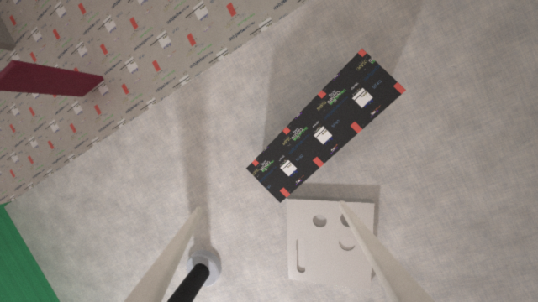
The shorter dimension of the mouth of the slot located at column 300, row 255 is 2 cm.
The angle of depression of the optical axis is 74 deg.
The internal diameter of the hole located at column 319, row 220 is 3 cm.
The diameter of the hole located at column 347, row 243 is 3 cm.
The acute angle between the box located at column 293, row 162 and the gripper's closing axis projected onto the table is 44 deg.
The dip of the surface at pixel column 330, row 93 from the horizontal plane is 0 deg.
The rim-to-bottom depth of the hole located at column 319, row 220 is 1 cm.
